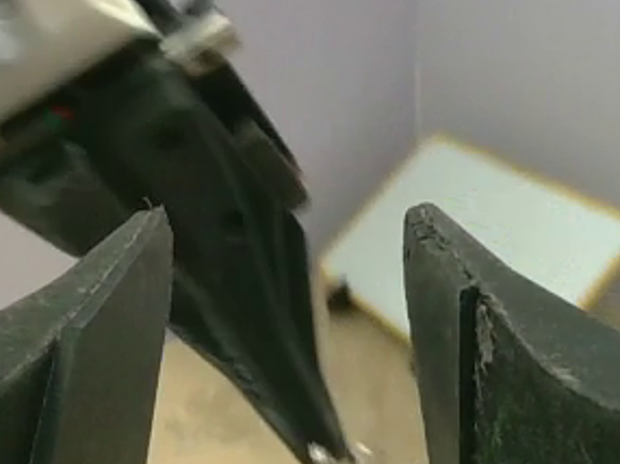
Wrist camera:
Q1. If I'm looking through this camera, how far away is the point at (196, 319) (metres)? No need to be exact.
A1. Depth: 0.24 m.

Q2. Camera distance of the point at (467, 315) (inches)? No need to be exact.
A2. The depth is 4 in.

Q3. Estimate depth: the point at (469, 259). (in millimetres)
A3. Approximately 114 mm.

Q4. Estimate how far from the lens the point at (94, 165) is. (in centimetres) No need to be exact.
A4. The camera is 21 cm from the point at (94, 165).

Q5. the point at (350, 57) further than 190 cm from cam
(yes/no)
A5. no

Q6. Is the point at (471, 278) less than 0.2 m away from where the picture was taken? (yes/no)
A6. yes

